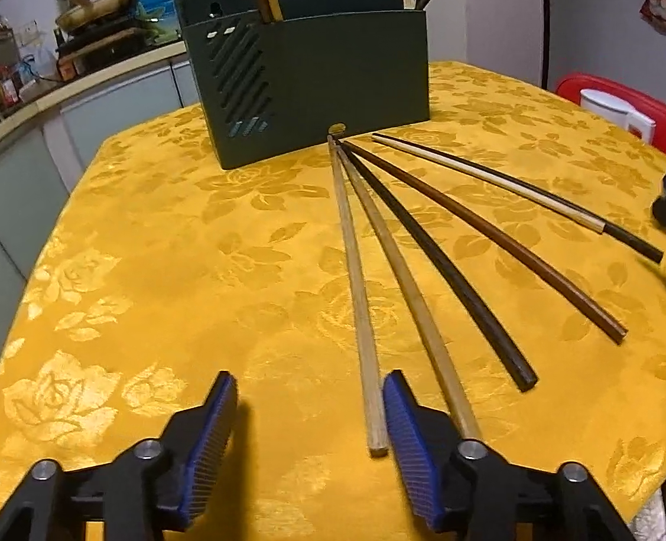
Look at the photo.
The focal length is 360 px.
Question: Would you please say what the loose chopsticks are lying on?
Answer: A yellow flowered tablecloth

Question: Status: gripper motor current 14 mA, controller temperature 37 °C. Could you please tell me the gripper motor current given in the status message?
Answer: The gripper motor current is 14 mA.

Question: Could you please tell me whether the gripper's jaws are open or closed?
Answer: Open

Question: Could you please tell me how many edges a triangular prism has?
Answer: Nine edges

Question: Tell which is farther away: the point at (500,47) or the brown chopstick @ (491,237).
Answer: The point at (500,47)

Question: Is the pale wooden chopstick @ (355,278) farther from the camera than the dark green utensil holder @ (325,77), or is it the other way around?
Answer: The dark green utensil holder

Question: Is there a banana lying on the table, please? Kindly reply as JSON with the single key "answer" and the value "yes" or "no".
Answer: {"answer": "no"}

